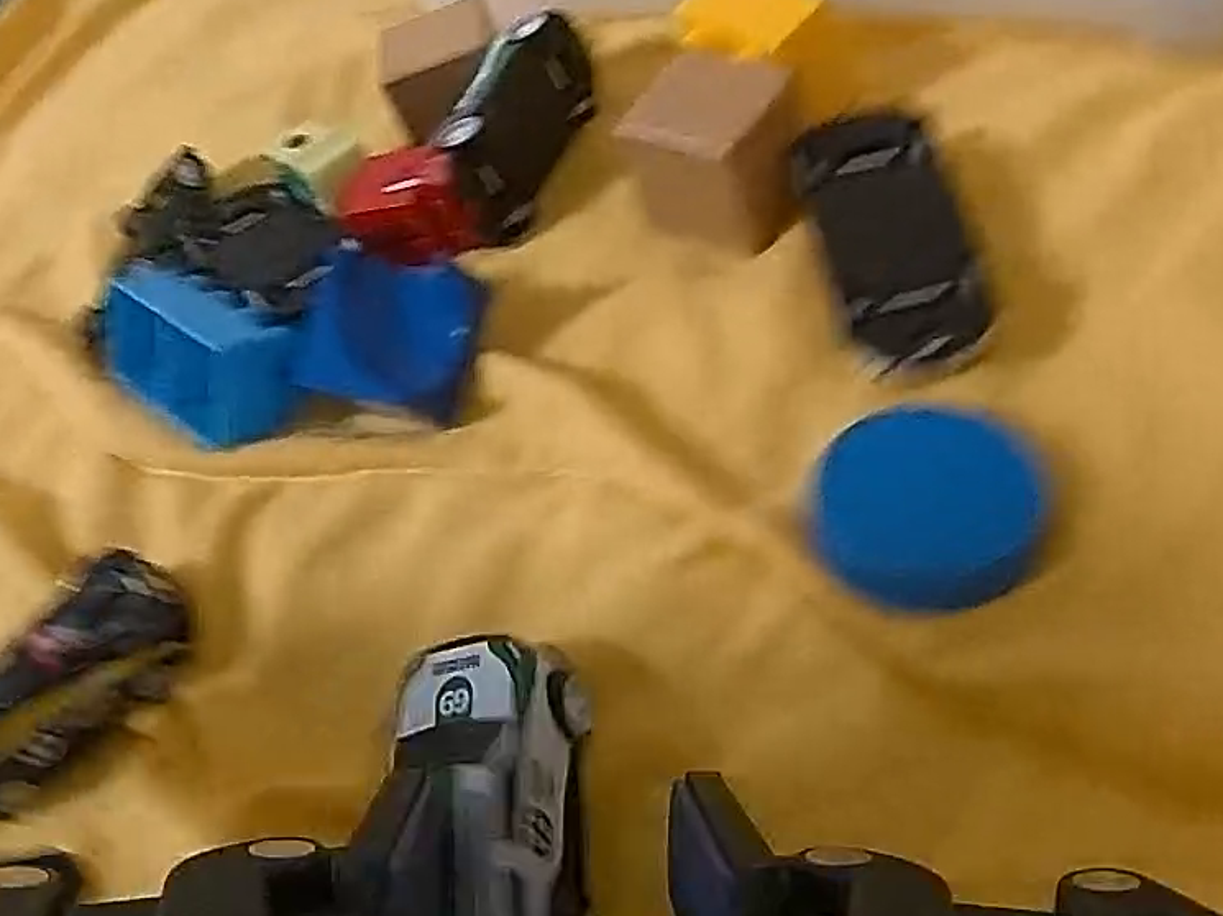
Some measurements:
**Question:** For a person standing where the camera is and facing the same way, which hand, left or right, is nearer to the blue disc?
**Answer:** Right

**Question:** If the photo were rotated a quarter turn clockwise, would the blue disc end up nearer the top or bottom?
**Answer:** Bottom

